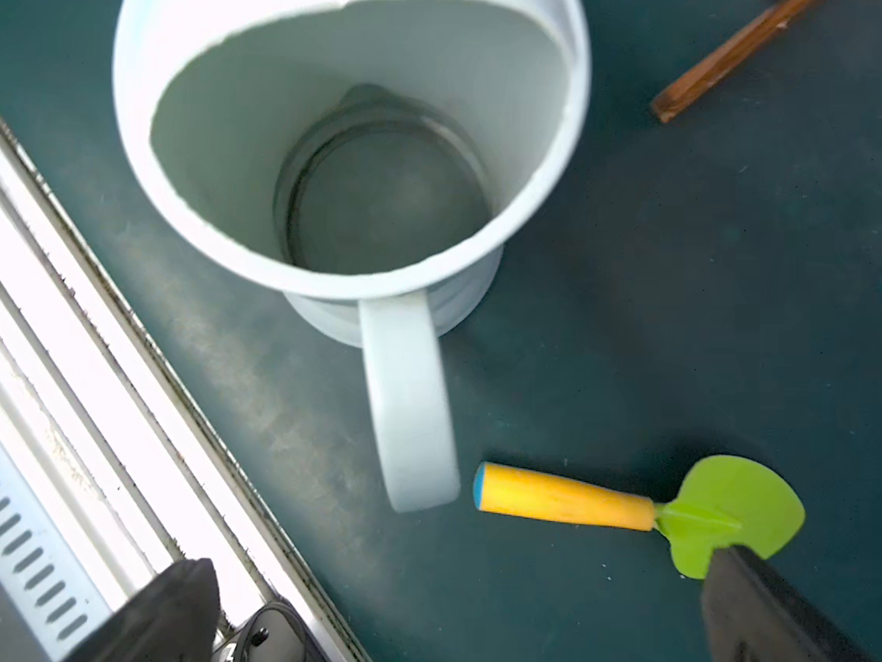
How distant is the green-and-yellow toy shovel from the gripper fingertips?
29.7 centimetres
